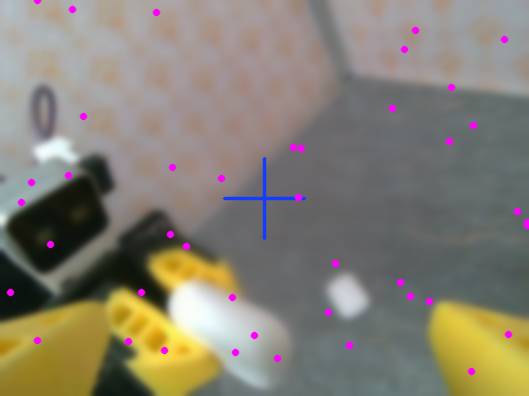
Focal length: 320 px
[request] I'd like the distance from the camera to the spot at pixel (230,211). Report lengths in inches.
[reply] That's 27.9 in.
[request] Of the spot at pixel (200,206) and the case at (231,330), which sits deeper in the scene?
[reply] The spot at pixel (200,206) is more distant.
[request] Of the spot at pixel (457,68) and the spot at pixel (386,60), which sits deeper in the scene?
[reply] The spot at pixel (386,60) is more distant.
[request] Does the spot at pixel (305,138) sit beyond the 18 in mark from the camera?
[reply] Yep
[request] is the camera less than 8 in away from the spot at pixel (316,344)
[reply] Nope
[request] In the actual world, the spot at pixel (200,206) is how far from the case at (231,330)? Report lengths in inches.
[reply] They're about 27.3 in apart.
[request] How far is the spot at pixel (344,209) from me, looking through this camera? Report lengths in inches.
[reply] I'd say 21.9 in.
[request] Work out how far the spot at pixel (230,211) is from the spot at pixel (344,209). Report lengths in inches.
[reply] That's roughly 10.4 in.
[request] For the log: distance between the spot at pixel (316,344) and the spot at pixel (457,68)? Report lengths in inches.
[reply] Looks like 22.3 in.
